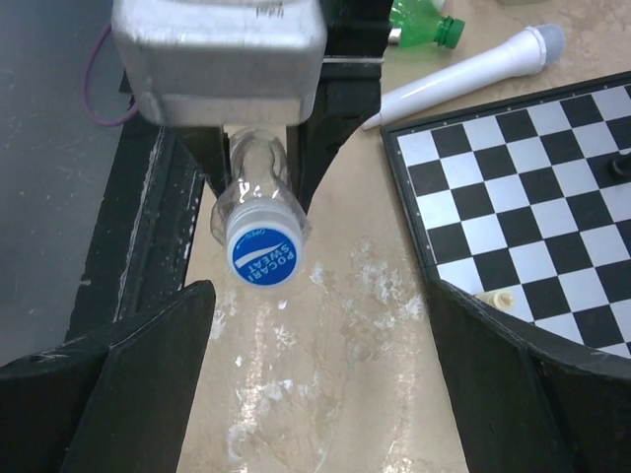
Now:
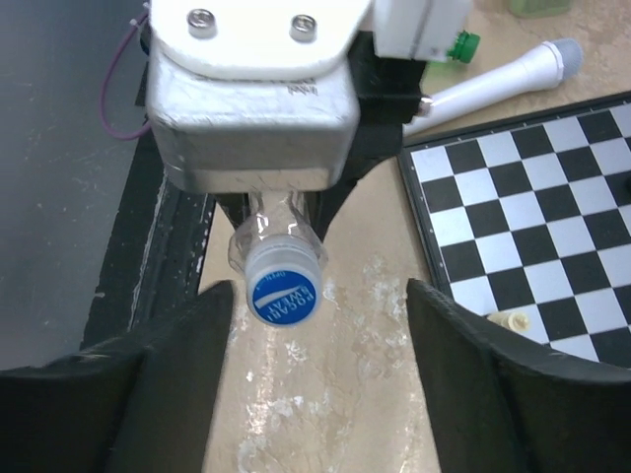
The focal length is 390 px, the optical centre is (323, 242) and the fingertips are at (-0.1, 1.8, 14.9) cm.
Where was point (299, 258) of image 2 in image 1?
[280, 218]
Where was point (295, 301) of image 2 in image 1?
[275, 260]
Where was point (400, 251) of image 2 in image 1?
[388, 235]
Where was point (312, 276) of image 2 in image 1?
[293, 236]
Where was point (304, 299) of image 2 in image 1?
[284, 257]
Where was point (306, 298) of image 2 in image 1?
[286, 256]
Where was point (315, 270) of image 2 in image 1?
[297, 232]
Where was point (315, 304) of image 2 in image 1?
[295, 264]
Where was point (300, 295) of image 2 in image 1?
[280, 253]
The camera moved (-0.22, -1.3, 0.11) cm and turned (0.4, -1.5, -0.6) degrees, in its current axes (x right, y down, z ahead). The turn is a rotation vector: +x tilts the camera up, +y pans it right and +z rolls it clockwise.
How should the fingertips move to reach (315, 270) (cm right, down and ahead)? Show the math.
Match in image 1: (297, 232)
Lens distortion: small
Without the rotation = (297, 232) rotated by (-0.4, 1.5, 0.6) degrees = (307, 235)
Shift in y = 235 - 270 = -35 px
Pixels from centre = 235 - 242 = -7 px
Depth = (focal length · move down - pixels from centre · move ahead) / shift = (390 · (-1.3) - (-7) · 0.11) / (-35) = (-507 - (-0.77)) / (-35) = -506.23 / (-35) = 14.5 cm
Right of the camera = (x - centre x) · depth / focal length = (315 - 323) · 14.5 / 390 = -0.3 cm
Down from the camera = (y - centre y) · depth / focal length = (270 - 242) · 14.5 / 390 = 1.0 cm
From the fingertips = (right, down, depth) - fingertips = (-0.3, 1.0, 14.5) - (-0.1, 1.8, 14.9) = (-0.2, -0.8, -0.4) cm
Is that point where the fingertips would close? yes
